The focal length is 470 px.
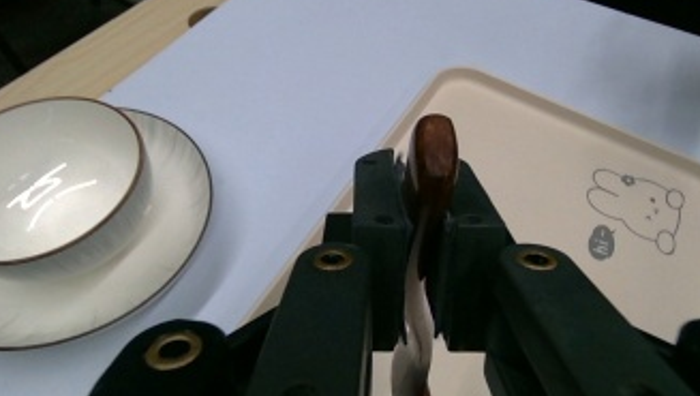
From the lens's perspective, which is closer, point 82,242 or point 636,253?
point 82,242

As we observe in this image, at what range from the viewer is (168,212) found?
33.1 cm

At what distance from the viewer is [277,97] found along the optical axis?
408 mm

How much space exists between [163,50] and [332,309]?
43.5 cm

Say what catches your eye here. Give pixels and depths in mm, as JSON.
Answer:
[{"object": "spoon", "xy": [427, 255], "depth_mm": 92}]

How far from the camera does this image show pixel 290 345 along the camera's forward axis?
58 millimetres

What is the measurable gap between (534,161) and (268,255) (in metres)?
0.225

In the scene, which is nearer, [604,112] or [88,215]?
[88,215]

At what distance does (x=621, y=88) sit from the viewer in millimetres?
436

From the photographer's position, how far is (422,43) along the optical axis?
458mm

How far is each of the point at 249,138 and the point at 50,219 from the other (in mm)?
147

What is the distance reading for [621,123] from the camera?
0.408 m

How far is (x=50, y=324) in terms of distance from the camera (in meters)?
0.285

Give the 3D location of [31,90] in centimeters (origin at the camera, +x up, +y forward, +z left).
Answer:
(9.7, 43.4, 28.8)

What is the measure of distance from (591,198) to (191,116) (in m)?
0.331

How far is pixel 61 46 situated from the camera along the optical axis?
4.529 ft

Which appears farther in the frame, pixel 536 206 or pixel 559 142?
pixel 559 142

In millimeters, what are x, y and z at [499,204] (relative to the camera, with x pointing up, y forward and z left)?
(-5, 350, -115)
